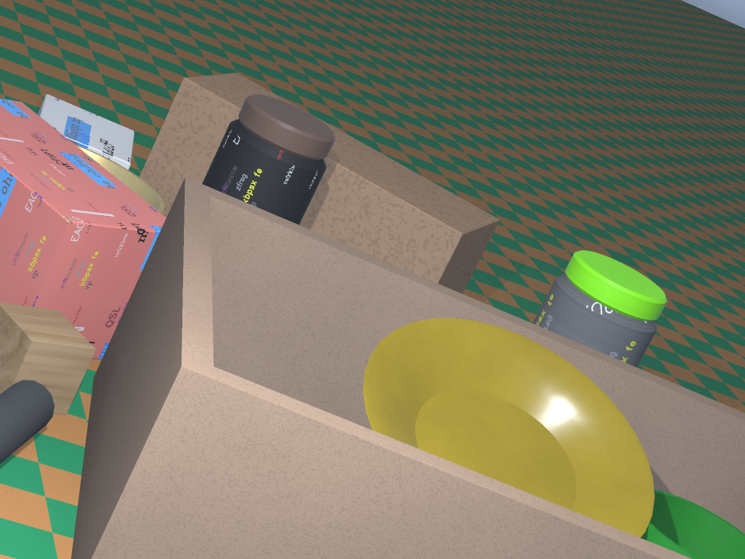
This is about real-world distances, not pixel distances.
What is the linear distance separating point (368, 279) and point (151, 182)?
0.35m

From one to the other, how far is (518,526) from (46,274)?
0.32m

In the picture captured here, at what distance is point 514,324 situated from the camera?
1.07 m

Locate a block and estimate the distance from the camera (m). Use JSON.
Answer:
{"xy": [43, 352], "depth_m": 0.988}

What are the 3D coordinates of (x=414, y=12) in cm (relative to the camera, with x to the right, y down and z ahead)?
(5.4, -34.9, 267.9)

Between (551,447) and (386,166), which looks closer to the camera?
(551,447)

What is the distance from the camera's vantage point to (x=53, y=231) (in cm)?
103.9

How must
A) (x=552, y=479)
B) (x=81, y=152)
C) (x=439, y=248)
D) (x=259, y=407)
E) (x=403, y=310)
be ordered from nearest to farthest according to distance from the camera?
(x=259, y=407)
(x=552, y=479)
(x=403, y=310)
(x=81, y=152)
(x=439, y=248)

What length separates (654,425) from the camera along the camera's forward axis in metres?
1.10

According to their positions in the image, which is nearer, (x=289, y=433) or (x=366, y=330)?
(x=289, y=433)

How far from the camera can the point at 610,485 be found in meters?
0.95

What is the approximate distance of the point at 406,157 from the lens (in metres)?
1.89

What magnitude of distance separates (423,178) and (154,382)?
56.2cm

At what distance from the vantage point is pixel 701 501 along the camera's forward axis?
1117mm

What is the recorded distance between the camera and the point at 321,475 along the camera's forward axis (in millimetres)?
822

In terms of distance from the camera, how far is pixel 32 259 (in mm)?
1048

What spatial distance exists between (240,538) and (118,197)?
0.33 metres

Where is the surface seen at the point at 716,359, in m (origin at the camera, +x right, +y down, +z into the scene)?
(0.288, 0.067, 1.716)
